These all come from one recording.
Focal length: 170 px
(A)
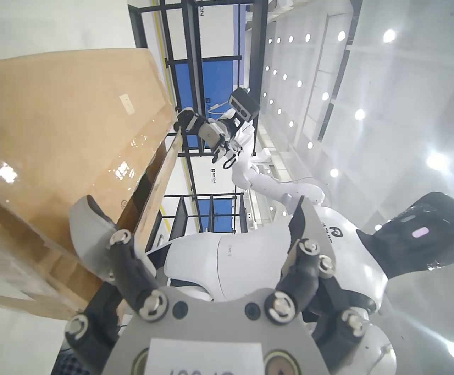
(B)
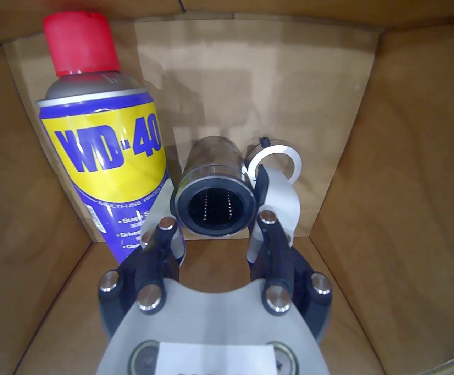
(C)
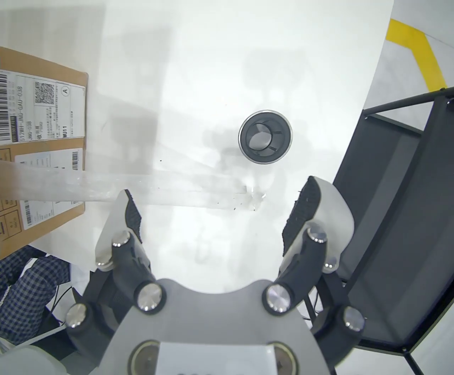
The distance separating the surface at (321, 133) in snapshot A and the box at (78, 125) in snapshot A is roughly 5.537 m.
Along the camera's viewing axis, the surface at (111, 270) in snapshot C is 0.078 m out.
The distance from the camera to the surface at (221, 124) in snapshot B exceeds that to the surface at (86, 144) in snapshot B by 0.061 m.
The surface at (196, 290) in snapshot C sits 0.315 m from the camera.
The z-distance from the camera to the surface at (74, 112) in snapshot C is 0.229 m.
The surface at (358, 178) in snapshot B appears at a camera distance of 0.144 m.
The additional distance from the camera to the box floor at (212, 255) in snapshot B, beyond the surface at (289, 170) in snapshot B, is 0.027 m.
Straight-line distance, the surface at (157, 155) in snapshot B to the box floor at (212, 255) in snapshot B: 0.129 m.
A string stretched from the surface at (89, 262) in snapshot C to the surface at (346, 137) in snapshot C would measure 0.507 m.
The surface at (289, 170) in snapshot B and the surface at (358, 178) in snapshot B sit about 0.061 m from each other.
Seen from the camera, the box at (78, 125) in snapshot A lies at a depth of 0.120 m.
